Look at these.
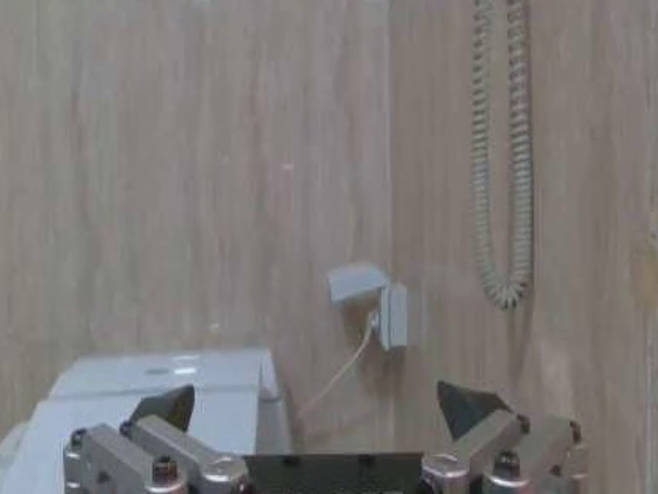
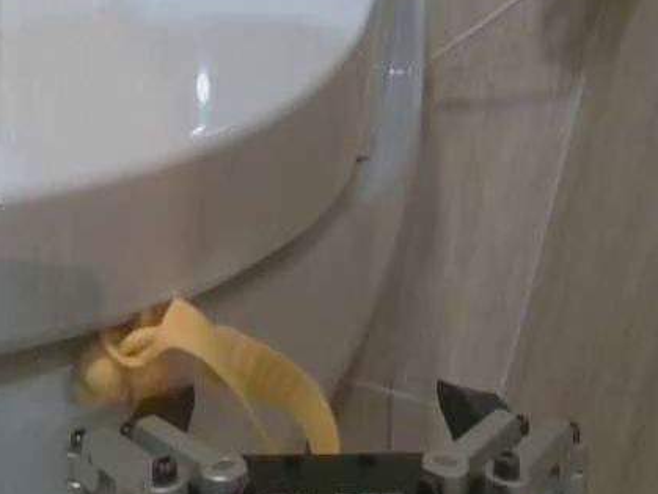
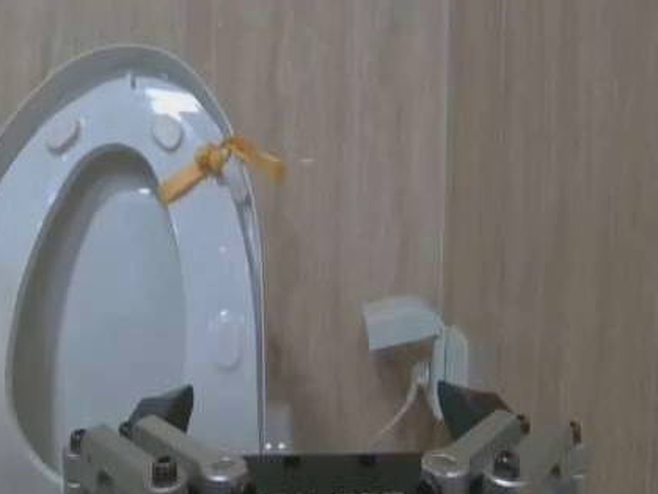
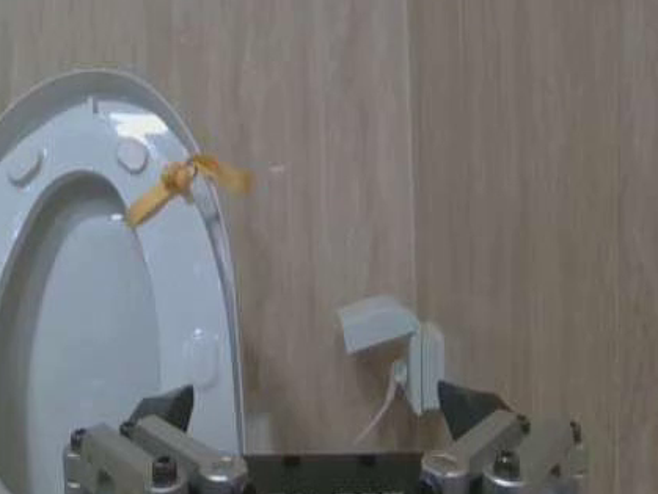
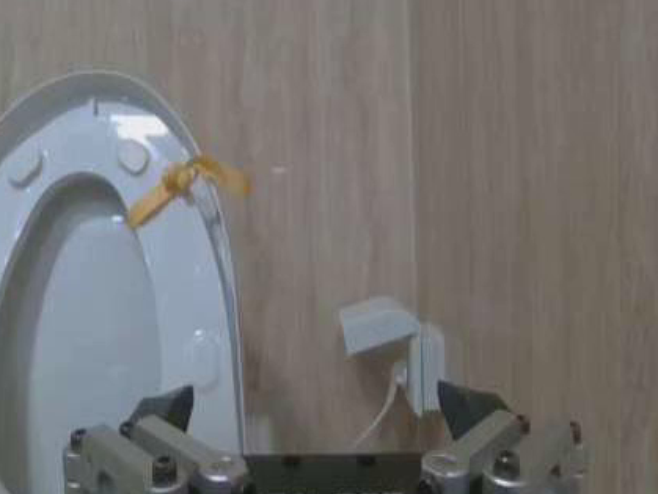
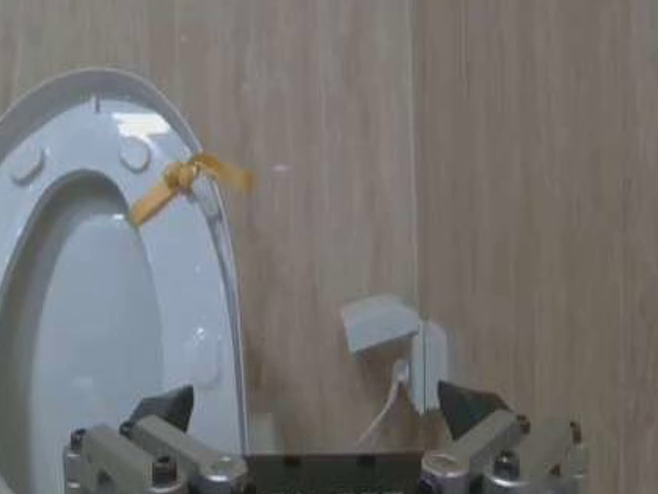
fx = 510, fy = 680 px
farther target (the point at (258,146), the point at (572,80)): the point at (258,146)
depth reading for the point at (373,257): 36.7 in
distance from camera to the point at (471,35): 25.8 in
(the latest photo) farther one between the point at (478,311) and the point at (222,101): the point at (222,101)
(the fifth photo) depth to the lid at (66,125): 24.6 in
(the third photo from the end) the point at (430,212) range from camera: 33.1 in
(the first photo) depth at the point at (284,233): 39.8 in
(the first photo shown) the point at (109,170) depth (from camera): 38.1 in
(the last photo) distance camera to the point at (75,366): 23.8 in
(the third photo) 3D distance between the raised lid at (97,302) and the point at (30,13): 19.7 in
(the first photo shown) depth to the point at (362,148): 40.0 in
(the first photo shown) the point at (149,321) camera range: 38.8 in
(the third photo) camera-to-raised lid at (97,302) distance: 24.5 in
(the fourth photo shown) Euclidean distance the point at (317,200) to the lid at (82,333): 17.6 in
